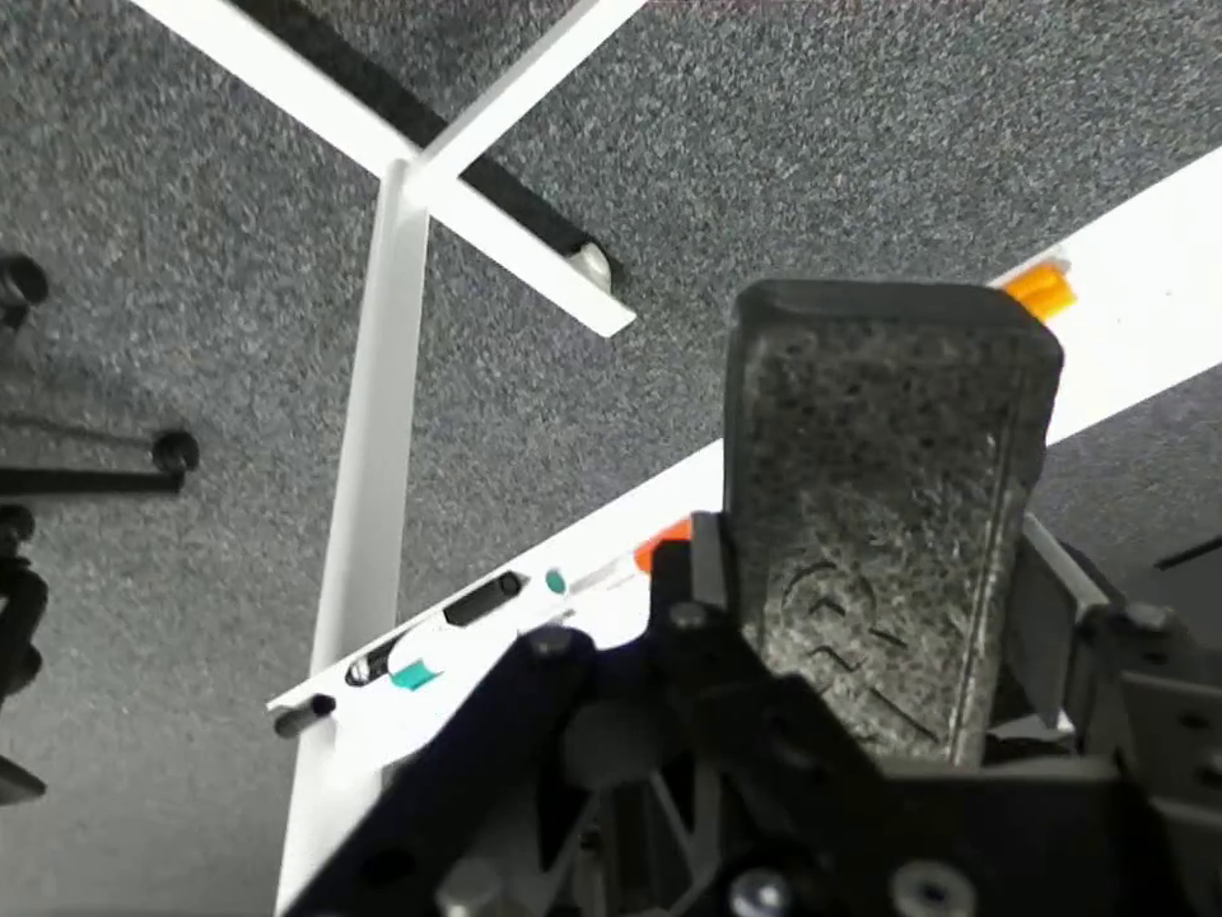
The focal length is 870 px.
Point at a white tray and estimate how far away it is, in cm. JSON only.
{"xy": [1170, 301], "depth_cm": 35.1}
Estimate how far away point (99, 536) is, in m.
1.640
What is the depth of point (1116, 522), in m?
2.121
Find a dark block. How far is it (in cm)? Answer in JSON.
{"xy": [891, 434], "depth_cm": 13.9}
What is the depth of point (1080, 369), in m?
0.374
